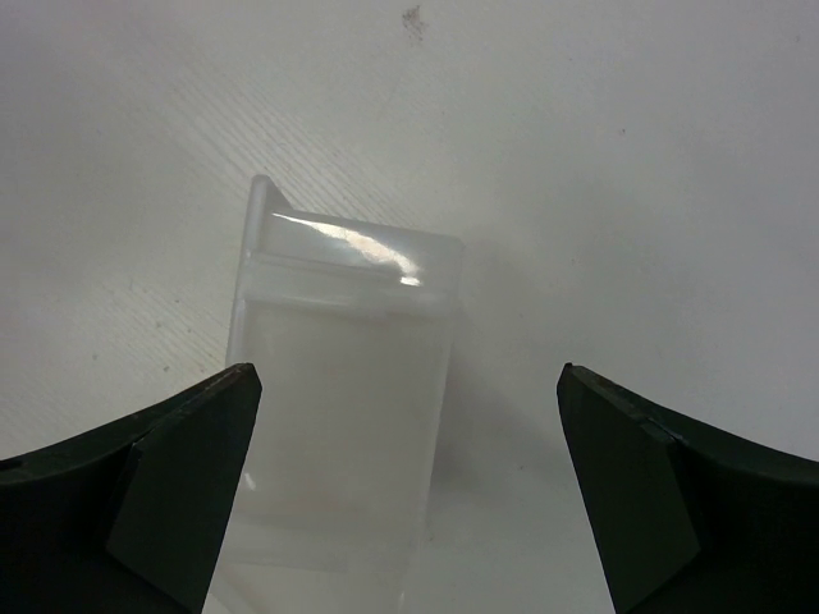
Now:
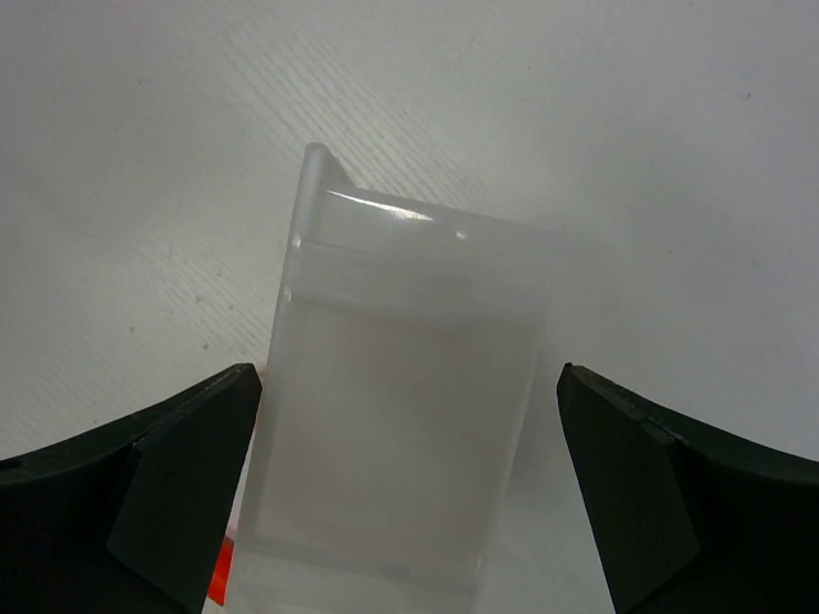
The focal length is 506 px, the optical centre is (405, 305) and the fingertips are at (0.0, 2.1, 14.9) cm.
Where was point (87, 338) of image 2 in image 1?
[50, 367]
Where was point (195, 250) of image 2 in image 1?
[154, 280]
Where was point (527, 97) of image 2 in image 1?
[444, 137]
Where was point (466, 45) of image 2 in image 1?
[389, 94]
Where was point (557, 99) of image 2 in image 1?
[469, 137]
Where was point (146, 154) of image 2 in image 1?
[106, 194]
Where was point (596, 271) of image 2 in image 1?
[513, 281]
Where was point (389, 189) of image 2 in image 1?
[326, 214]
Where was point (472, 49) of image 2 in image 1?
[394, 98]
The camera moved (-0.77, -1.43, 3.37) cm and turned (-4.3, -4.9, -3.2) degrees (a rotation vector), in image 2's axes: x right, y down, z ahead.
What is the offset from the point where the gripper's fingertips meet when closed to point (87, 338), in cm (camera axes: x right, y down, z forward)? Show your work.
Match in image 1: (50, 367)
Lens distortion: small
Corrected for the turn = (50, 367) rotated by (4.3, 4.9, 3.2) degrees = (111, 309)
Parallax in y = 309 - 338 = -29 px
Pixels from centre = 309 - 305 = 4 px
Depth = (focal length * move down - pixels from centre * move ahead) / parallax = (506 * (-1.43) - 4 * 3.37) / (-29) = (-723.58 - 13.48) / (-29) = -737.06 / (-29) = 25.4 cm
Right of the camera = (x - centre x) * depth / focal length = (87 - 405) * 25.4 / 506 = -16.0 cm
Down from the camera = (y - centre y) * depth / focal length = (338 - 305) * 25.4 / 506 = 1.7 cm
From the fingertips = (right, down, depth) - fingertips = (-16.0, 1.7, 25.4) - (0.0, 2.1, 14.9) = (-16.0, -0.4, 10.5) cm
Is that point where the fingertips would close? no
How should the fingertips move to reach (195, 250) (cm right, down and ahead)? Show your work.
Match in image 1: (154, 280)
Lens distortion: small
Corrected for the turn = (154, 280) rotated by (4.3, 4.9, 3.2) degrees = (207, 231)
Parallax in y = 231 - 250 = -19 px
Pixels from centre = 231 - 305 = -74 px
Depth = (focal length * move down - pixels from centre * move ahead) / parallax = (506 * (-1.43) - (-74) * 3.37) / (-19) = (-723.58 - (-249.38)) / (-19) = -474.2 / (-19) = 25.0 cm
Right of the camera = (x - centre x) * depth / focal length = (195 - 405) * 25.0 / 506 = -10.4 cm
Down from the camera = (y - centre y) * depth / focal length = (250 - 305) * 25.0 / 506 = -2.7 cm
From the fingertips = (right, down, depth) - fingertips = (-10.4, -2.7, 25.0) - (0.0, 2.1, 14.9) = (-10.4, -4.8, 10.1) cm
Is that point where the fingertips would close? no
